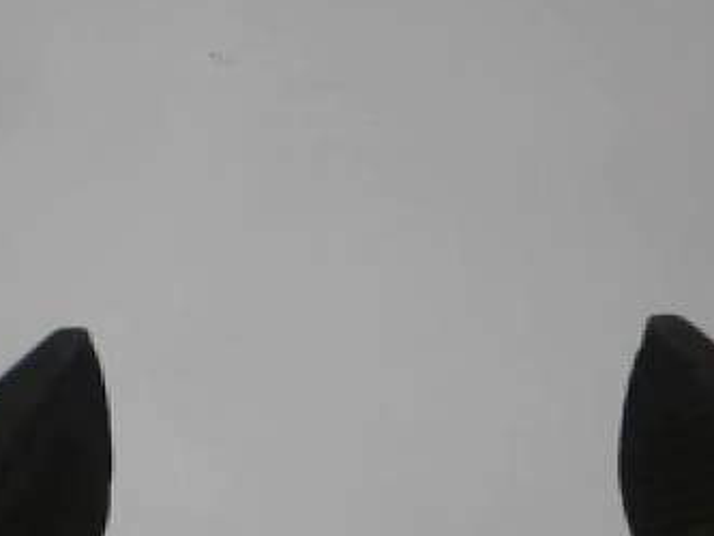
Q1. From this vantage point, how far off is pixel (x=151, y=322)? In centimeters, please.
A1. 38.2cm

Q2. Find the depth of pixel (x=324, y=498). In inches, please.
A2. 13.5in

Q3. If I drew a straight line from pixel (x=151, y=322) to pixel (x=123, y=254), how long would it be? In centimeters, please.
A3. 3.4cm

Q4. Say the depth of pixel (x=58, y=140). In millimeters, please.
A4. 433mm

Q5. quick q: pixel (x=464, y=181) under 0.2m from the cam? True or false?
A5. false

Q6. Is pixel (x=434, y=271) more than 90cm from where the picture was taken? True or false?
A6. false

